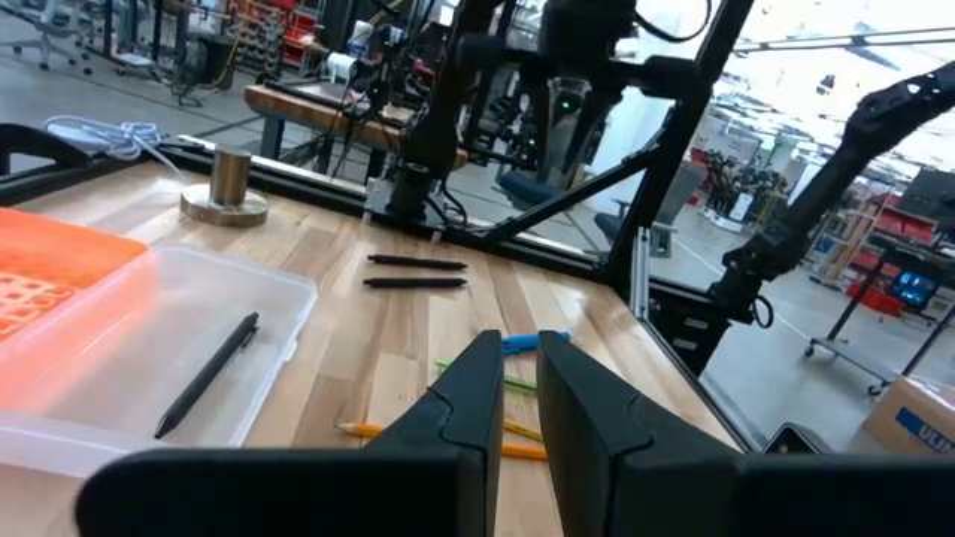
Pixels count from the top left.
Query: Please report the left/right offset of the black pen near (246, 328) from the gripper. No need to be exact.
Result: left: 19 centimeters
Query: How far do the arm's fingertips sit from the blue pen near (518, 343)? No need to be exact.
Result: around 41 centimeters
Query: What's the approach-axis offset to the black pen near (246, 328) from the fingertips? No need to be exact.
Result: around 24 centimeters
